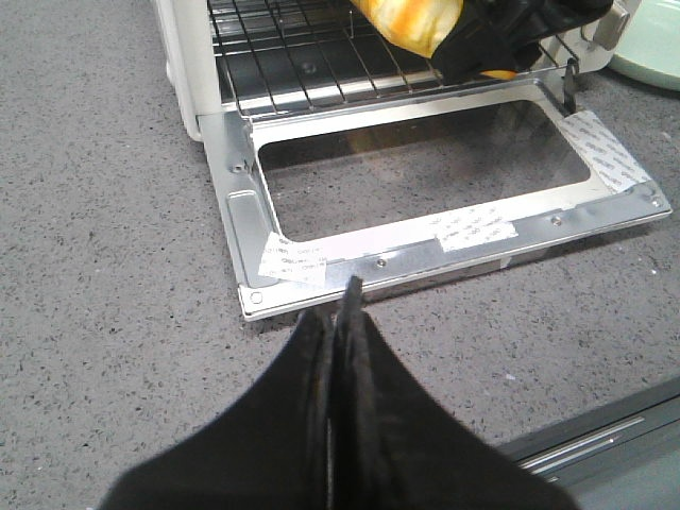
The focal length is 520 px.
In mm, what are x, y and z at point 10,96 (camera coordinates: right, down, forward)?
(-271, -111, 431)

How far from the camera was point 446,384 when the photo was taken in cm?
29.5

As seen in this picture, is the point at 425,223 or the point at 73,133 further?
the point at 73,133

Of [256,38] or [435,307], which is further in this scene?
[256,38]

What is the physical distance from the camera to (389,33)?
1.156 feet

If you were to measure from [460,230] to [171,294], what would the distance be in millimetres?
182

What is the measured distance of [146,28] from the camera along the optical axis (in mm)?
504

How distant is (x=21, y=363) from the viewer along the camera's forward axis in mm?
289

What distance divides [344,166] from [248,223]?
0.379ft

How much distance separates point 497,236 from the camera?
1.047ft

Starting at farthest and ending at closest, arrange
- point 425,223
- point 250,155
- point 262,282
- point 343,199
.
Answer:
point 343,199 > point 250,155 > point 425,223 > point 262,282

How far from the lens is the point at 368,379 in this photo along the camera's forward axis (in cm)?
8.7

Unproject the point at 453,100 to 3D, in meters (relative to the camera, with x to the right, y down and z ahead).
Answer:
(0.085, -0.100, 0.398)

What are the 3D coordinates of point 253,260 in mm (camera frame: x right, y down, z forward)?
(-50, 17, 296)

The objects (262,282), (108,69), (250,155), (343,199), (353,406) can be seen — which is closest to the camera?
(353,406)

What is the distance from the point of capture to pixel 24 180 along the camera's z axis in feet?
1.226

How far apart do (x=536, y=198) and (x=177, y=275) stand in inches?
9.32

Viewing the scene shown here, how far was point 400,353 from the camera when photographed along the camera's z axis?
1.002 ft

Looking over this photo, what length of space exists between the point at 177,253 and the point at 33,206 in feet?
0.360

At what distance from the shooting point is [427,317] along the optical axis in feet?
1.054

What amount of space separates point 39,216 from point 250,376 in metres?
0.188

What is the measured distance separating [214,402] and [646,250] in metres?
0.303

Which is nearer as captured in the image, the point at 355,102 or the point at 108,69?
the point at 355,102
